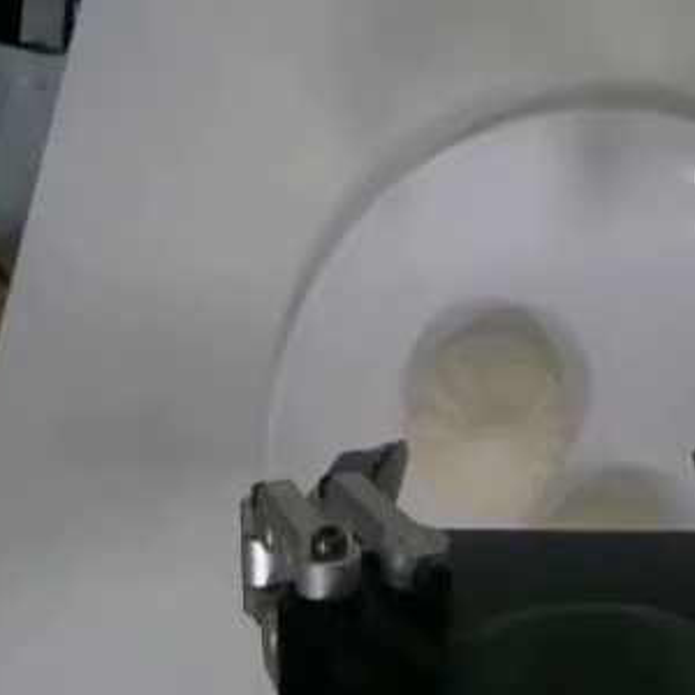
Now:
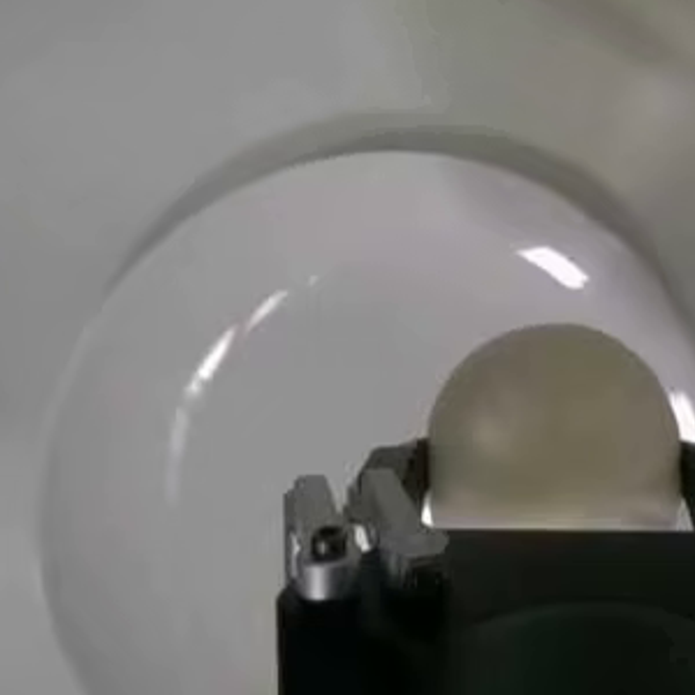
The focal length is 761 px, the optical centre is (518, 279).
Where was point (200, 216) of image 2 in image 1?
[348, 241]
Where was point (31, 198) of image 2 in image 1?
[191, 273]
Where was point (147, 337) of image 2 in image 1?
[330, 369]
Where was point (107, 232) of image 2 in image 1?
[266, 286]
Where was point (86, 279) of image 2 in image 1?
[260, 334]
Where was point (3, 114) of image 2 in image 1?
[147, 205]
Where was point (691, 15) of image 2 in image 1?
out of view
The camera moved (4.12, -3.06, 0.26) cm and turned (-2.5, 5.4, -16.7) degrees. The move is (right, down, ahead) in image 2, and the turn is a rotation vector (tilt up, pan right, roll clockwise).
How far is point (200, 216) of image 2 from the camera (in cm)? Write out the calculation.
In image 1: (348, 241)
Lens distortion: small
Without the rotation = (348, 241) rotated by (2.5, -5.4, 16.7) degrees = (295, 147)
Shift in x = 295 - 200 = 95 px
Pixels from centre = 295 - 518 = -223 px
Depth = (focal length * move right - pixels from centre * move ahead) / shift = (761 * 4.12 - (-223) * 0.26) / 95 = (3135.32 - (-57.98)) / 95 = 3193.3 / 95 = 33.6 cm
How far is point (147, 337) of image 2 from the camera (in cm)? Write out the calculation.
In image 1: (330, 369)
Lens distortion: small
Without the rotation = (330, 369) rotated by (2.5, -5.4, 16.7) degrees = (240, 268)
Shift in x = 240 - 147 = 93 px
Pixels from centre = 240 - 518 = -278 px
Depth = (focal length * move right - pixels from centre * move ahead) / shift = (761 * 4.12 - (-278) * 0.26) / 93 = (3135.32 - (-72.28)) / 93 = 3207.6 / 93 = 34.5 cm
